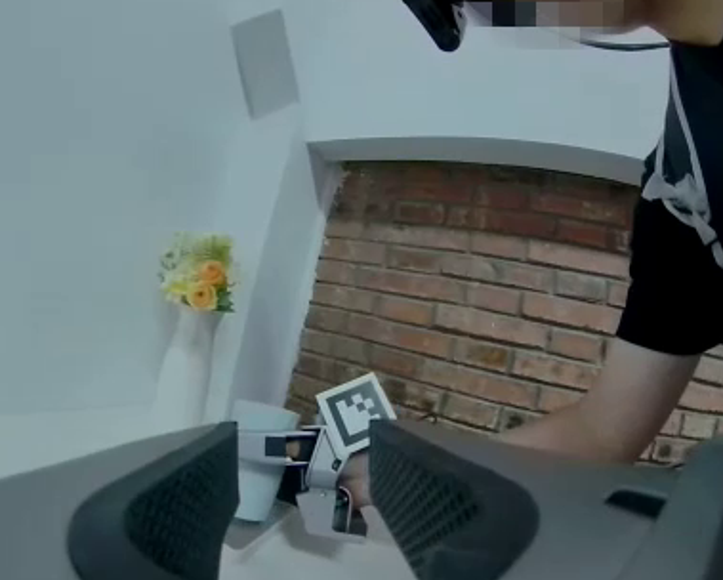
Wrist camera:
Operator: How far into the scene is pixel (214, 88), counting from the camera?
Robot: approximately 0.484 m
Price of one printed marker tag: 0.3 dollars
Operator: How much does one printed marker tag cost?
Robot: One printed marker tag costs 0.3 dollars.
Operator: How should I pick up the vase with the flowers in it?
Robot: Grip its body gently and keep it upright
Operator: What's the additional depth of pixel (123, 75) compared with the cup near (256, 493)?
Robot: approximately 0.052 m
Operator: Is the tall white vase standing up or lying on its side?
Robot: Standing upright
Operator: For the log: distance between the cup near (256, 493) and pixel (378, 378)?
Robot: approximately 0.382 m
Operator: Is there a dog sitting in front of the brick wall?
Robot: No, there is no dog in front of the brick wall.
